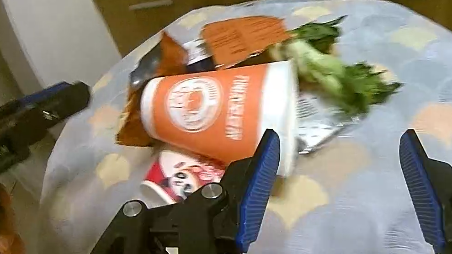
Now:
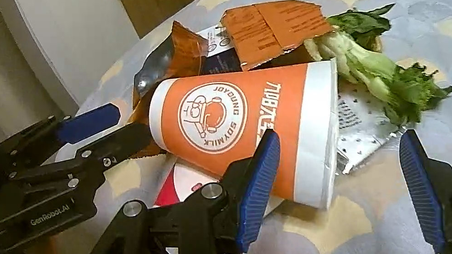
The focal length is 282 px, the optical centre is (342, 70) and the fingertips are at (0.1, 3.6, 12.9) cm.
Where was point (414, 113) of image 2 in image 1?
[362, 104]
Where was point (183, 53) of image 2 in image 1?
[170, 57]
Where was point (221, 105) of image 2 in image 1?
[201, 93]
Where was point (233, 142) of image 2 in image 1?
[211, 122]
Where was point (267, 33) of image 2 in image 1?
[238, 41]
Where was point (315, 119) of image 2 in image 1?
[273, 102]
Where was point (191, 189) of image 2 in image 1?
[174, 168]
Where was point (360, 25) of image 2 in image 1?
[316, 34]
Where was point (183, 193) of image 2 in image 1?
[168, 173]
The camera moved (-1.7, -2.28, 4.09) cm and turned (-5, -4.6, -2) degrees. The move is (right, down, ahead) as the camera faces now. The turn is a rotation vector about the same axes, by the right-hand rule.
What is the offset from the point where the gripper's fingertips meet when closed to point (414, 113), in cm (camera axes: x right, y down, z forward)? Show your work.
Match in image 1: (362, 104)
Lens distortion: small
Without the rotation = (362, 104) rotated by (5, 4.6, 2) degrees = (384, 80)
Parallax in y = 80 - 113 = -33 px
Pixels from centre = 80 - 70 = 10 px
Depth = (focal length · move down - pixels from centre · move ahead) / parallax = (282 · (-2.28) - 10 · 4.09) / (-33) = (-642.96 - 40.9) / (-33) = -683.86 / (-33) = 20.7 cm
Right of the camera ≈ 5.5 cm
Down from the camera ≈ 3.2 cm
Offset = (right, down, depth) - fingertips = (5.5, 3.2, 20.7) - (0.1, 3.6, 12.9) = (5.4, -0.4, 7.8) cm
Between the fingers? no
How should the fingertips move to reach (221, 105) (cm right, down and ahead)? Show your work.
Match in image 1: (201, 93)
Lens distortion: large, but it mostly cancels out here
Without the rotation = (201, 93) rotated by (5, 4.6, 2) degrees = (228, 64)
Parallax in y = 64 - 105 = -41 px
Pixels from centre = 64 - 70 = -6 px
Depth = (focal length · move down - pixels from centre · move ahead) / parallax = (282 · (-2.28) - (-6) · 4.09) / (-41) = (-642.96 - (-24.54)) / (-41) = -618.42 / (-41) = 15.1 cm
Right of the camera ≈ -6.9 cm
Down from the camera ≈ 2.0 cm
Offset = (right, down, depth) - fingertips = (-6.9, 2.0, 15.1) - (0.1, 3.6, 12.9) = (-7.0, -1.6, 2.2) cm
Between the fingers? no
